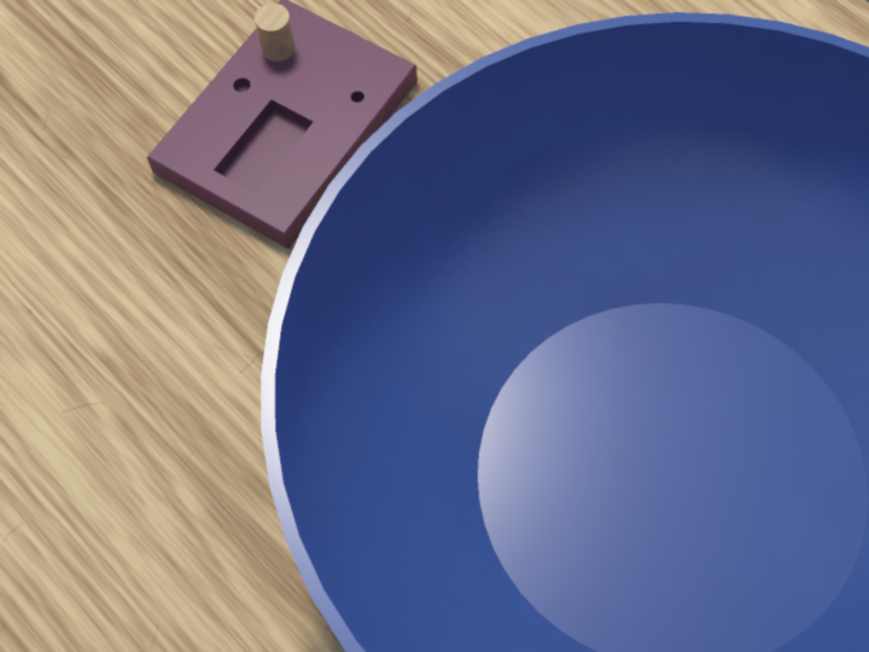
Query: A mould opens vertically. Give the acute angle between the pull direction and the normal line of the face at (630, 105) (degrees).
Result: 68°
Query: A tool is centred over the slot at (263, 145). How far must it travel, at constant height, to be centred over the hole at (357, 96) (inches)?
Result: 1.6 in
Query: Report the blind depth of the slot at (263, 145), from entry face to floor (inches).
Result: 0.3 in
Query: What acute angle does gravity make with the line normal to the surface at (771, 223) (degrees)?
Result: 41°
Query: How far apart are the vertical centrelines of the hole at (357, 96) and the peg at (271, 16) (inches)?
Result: 1.5 in
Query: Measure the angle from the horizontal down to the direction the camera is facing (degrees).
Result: 64°
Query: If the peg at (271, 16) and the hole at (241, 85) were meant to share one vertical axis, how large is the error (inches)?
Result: 0.8 in
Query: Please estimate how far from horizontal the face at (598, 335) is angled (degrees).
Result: 0°
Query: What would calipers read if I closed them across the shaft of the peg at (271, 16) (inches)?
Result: 0.5 in
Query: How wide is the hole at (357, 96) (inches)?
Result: 0.2 in
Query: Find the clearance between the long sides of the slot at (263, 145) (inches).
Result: 0.8 in
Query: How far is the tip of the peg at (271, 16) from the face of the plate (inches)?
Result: 0.7 in
